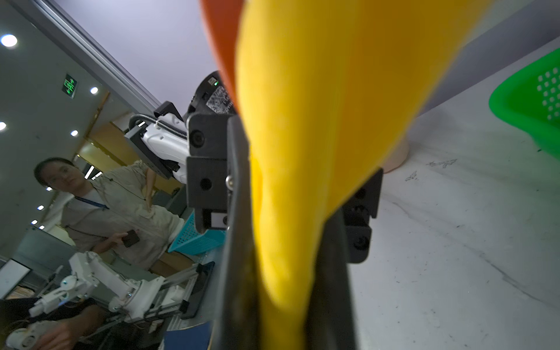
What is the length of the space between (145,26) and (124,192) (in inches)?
46.69

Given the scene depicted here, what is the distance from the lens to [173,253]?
1488mm

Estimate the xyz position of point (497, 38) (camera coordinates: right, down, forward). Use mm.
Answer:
(489, -272, 433)

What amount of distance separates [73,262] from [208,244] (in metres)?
0.496

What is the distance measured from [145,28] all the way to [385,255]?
76.0 centimetres

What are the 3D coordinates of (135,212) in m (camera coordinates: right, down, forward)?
(-0.963, 0.276, 1.340)

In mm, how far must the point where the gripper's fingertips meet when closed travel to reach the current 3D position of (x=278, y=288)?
73

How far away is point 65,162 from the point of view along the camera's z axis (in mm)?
1179

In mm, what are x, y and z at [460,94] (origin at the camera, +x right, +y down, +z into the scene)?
(438, -168, 464)

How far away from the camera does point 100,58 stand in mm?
570

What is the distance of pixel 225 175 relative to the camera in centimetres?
10.1

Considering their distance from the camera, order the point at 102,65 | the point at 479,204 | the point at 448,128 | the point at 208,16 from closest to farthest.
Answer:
the point at 208,16 → the point at 479,204 → the point at 448,128 → the point at 102,65

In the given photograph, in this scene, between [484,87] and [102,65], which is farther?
[102,65]

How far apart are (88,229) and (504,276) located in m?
1.745

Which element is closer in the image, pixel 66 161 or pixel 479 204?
pixel 479 204

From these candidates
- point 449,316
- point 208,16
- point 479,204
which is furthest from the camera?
point 479,204

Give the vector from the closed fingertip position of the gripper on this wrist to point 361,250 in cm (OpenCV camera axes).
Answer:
(4.5, -1.1, 0.6)

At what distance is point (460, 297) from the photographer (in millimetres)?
249

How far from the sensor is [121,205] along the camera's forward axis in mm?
1309

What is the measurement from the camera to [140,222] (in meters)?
1.337

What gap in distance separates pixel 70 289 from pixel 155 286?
28.2 cm

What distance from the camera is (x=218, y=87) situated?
167 mm

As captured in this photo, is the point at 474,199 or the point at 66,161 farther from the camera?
the point at 66,161

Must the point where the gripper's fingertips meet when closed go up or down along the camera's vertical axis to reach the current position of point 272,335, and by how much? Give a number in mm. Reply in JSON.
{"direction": "up", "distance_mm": 27}

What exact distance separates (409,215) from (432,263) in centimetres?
8.5

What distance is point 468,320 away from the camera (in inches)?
9.17

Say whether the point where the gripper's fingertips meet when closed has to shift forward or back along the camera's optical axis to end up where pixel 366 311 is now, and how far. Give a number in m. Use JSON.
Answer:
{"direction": "forward", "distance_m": 0.214}
